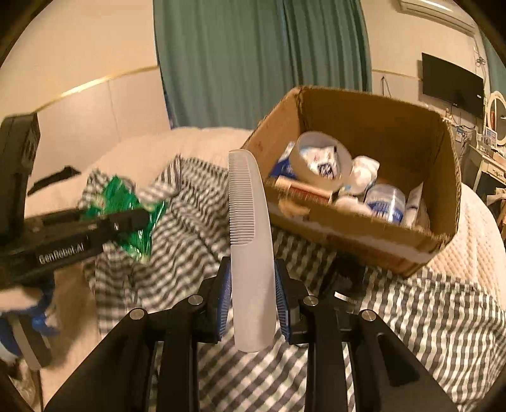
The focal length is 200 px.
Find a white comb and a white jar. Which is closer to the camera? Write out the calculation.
White comb: at (250, 241), depth ≈ 12.0 cm
White jar: at (384, 203), depth ≈ 20.9 cm
Compare the depths: 12.0 < 20.9
Closer to the camera: white comb
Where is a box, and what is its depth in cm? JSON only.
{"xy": [379, 108], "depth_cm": 23.8}
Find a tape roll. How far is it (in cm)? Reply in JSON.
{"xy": [345, 158], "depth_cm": 24.4}
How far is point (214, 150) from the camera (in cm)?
56.4
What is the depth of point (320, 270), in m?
0.268
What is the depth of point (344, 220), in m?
0.165
